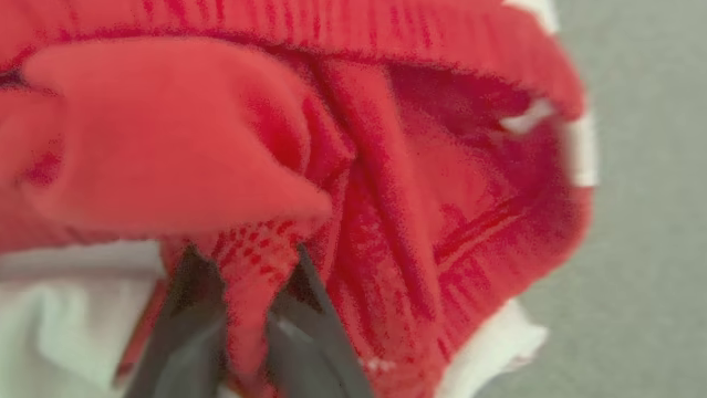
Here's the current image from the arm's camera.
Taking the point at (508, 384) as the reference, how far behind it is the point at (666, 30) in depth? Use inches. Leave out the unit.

4.5

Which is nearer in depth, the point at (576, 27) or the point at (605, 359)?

point at (605, 359)

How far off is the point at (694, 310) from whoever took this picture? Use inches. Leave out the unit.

8.5

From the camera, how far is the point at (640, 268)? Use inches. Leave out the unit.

8.1

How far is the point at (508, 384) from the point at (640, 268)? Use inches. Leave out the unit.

3.0

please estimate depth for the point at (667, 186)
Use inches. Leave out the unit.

9.0

